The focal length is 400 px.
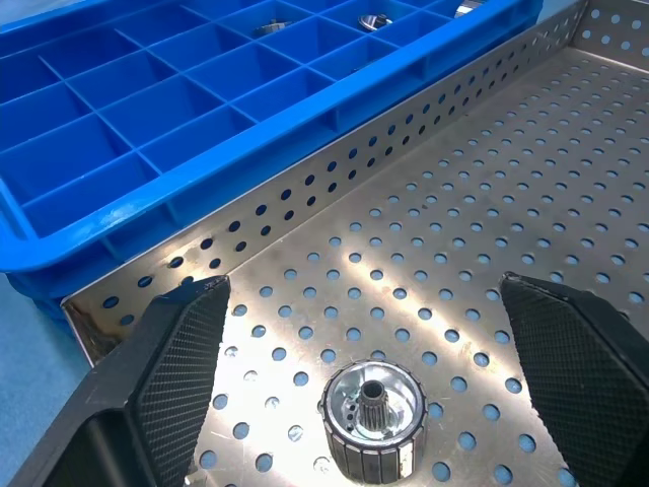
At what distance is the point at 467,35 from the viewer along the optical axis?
0.899 feet

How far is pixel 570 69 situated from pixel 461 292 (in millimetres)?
253

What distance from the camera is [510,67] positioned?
1.006 ft

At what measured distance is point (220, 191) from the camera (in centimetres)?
19.6

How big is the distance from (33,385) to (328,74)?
0.25m

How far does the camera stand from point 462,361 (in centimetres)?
18.4

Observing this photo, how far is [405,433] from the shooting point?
136 millimetres

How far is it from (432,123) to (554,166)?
8.4 cm

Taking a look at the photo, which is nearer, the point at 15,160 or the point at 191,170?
the point at 191,170

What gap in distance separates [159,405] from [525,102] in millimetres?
334

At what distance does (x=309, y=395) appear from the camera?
0.18m

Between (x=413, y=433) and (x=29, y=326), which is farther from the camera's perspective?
(x=29, y=326)

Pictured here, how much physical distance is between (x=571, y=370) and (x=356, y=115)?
18.6 cm

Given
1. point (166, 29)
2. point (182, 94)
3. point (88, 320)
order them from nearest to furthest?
point (88, 320), point (182, 94), point (166, 29)

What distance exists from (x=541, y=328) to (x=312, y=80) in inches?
8.98

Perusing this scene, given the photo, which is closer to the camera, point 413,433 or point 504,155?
point 413,433

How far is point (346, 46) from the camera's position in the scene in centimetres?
28.3

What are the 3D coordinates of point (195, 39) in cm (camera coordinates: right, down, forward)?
(-9.5, -15.9, 30.8)

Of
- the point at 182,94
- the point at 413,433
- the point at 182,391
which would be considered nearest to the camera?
the point at 182,391

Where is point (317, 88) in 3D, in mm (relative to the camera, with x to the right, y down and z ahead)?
(0, -104, 267)

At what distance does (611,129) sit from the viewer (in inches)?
11.09

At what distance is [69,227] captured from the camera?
159 millimetres

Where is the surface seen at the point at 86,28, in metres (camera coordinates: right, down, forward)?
(-0.179, -0.166, 0.305)
